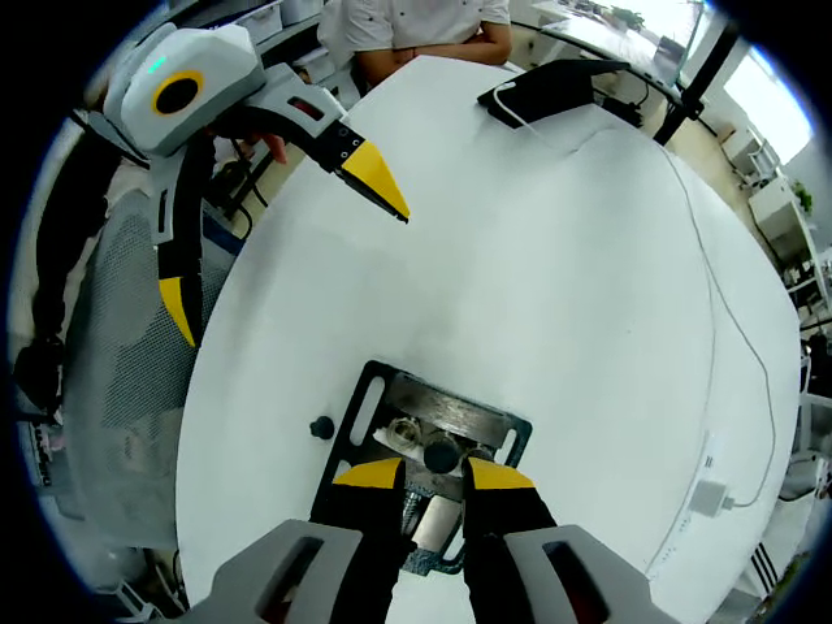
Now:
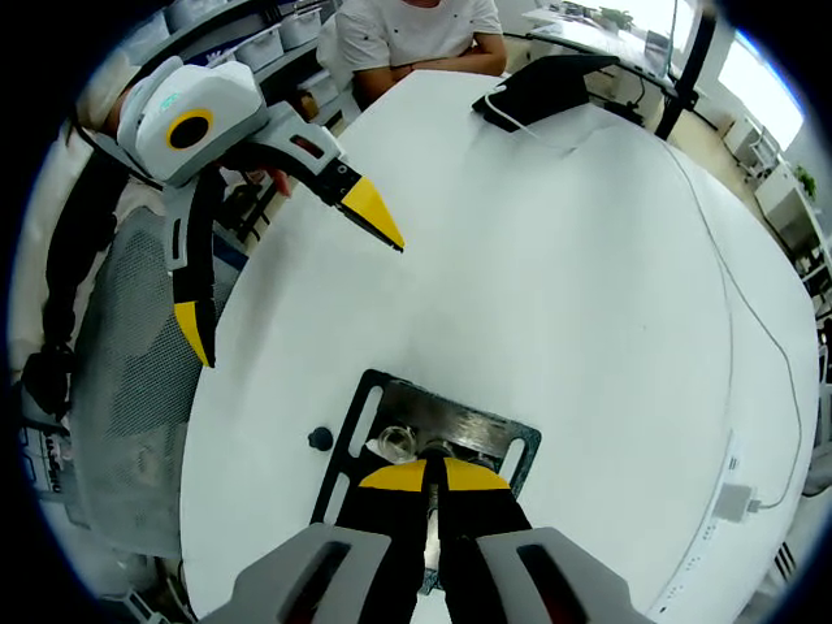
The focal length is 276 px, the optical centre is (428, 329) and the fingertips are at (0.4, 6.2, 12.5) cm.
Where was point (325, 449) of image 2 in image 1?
[327, 438]
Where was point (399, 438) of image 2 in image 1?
[403, 429]
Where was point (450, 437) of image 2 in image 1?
[451, 428]
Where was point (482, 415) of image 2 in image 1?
[482, 408]
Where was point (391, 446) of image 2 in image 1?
[397, 437]
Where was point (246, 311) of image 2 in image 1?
[240, 295]
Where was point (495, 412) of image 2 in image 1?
[492, 405]
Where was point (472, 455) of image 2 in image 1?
[472, 445]
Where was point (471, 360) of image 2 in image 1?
[469, 354]
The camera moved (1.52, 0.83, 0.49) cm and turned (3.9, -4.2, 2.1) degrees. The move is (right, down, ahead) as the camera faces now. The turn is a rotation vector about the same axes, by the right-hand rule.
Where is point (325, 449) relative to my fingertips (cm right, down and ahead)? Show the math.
In image 1: (327, 438)
Lens distortion: large, but it mostly cancels out here
With the camera's turn undone = (327, 438) rotated by (-3.9, 4.2, -2.1) degrees = (351, 461)
Shift in x = 351 - 325 = 26 px
Pixels from centre = 351 - 428 = -77 px
Depth = (focal length * move right - pixels from centre * move ahead) / shift = (276 * 1.52 - (-77) * 0.49) / 26 = (419.52 - (-37.73)) / 26 = 457.25 / 26 = 17.6 cm
Right of the camera: about -7.4 cm
Down from the camera: about 8.7 cm
From the fingertips = (right, down, depth) - fingertips = (-7.4, 8.7, 17.6) - (0.4, 6.2, 12.5) = (-7.8, 2.5, 5.1) cm
Between the fingers? no
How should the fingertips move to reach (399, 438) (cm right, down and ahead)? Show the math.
In image 1: (403, 429)
Lens distortion: small
With the camera's turn undone = (403, 429) rotated by (-3.9, 4.2, -2.1) degrees = (427, 451)
Shift in x = 427 - 399 = 28 px
Pixels from centre = 427 - 428 = -1 px
Depth = (focal length * move right - pixels from centre * move ahead) / shift = (276 * 1.52 - (-1) * 0.49) / 28 = (419.52 - (-0.49)) / 28 = 420.01 / 28 = 15.0 cm
Right of the camera: about -1.6 cm
Down from the camera: about 6.3 cm
From the fingertips = (right, down, depth) - fingertips = (-1.6, 6.3, 15.0) - (0.4, 6.2, 12.5) = (-2.0, 0.1, 2.5) cm
Between the fingers? no
